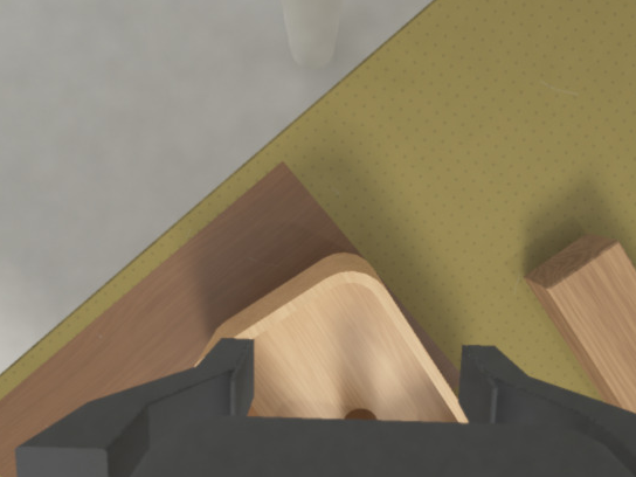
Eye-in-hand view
Ranking the bin at pixel (338,350) and the surface at (76,150) by depth, the farther comes out as the surface at (76,150).
The z-distance from the camera to the block at pixel (620,333) is 11 inches.
The photo places the surface at (150,69) at a depth of 35 inches.
Measured point to point, the surface at (98,182) and the bin at pixel (338,350) are 31 inches apart.
